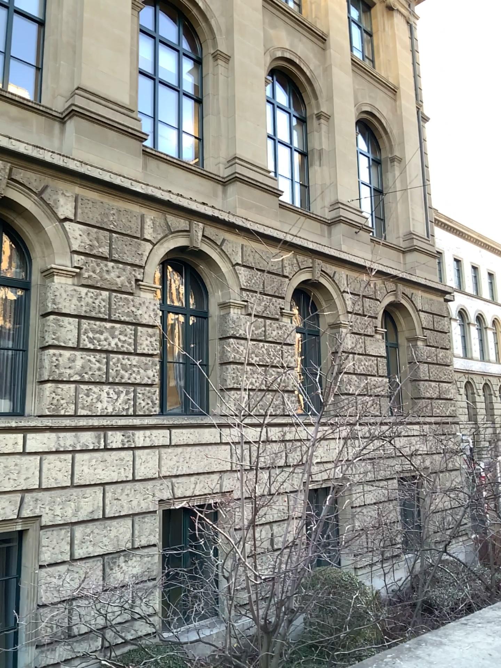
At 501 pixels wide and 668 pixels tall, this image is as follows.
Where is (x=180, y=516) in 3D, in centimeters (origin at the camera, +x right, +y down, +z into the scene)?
(-31, 86, 251)

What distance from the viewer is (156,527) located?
2.51m

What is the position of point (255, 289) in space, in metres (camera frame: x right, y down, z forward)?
(0.02, -0.15, 2.17)

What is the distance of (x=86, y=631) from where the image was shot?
2.29m

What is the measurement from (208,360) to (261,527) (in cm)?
65

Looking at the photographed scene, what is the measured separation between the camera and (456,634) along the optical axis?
6.53ft

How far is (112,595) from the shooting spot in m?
2.35

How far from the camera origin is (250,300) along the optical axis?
7.09ft

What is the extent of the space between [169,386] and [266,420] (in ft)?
2.34

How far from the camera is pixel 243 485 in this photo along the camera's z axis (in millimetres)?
2334

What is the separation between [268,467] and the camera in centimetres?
206

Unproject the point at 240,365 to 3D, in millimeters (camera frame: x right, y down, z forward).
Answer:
(-36, 149, 2146)

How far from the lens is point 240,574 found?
6.70 feet

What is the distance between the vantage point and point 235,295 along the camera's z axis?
215 centimetres
